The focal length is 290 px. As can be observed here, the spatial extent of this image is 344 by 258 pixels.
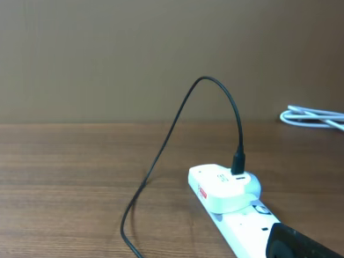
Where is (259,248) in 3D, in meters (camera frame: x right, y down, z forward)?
(0.085, 0.118, 0.294)

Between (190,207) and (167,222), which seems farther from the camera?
(190,207)

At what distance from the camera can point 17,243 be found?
0.994ft

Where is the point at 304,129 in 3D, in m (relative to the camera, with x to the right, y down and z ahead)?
(0.262, 0.002, 0.617)

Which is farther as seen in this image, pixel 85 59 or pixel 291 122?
pixel 291 122

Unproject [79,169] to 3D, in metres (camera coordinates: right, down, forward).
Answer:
(-0.150, 0.066, 0.447)

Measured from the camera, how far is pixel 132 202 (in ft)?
1.25

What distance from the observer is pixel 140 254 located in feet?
1.00

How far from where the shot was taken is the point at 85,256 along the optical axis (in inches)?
11.64

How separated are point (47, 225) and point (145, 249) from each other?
0.12 m

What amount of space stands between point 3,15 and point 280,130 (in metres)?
0.59

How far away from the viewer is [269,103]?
64.6cm

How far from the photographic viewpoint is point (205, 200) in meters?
0.35

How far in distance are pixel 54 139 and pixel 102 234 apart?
0.28 m

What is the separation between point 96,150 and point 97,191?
0.395ft

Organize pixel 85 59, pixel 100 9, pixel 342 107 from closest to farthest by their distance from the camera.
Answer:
1. pixel 100 9
2. pixel 85 59
3. pixel 342 107

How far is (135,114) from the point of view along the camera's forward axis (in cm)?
62.2

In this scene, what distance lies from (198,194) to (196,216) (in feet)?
0.10

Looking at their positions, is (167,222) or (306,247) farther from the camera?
(167,222)

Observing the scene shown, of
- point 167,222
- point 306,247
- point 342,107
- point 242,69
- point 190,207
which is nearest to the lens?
point 306,247

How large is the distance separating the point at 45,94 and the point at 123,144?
0.21 metres

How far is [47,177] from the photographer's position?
1.382 feet

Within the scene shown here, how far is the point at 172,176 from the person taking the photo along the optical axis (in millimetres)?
443
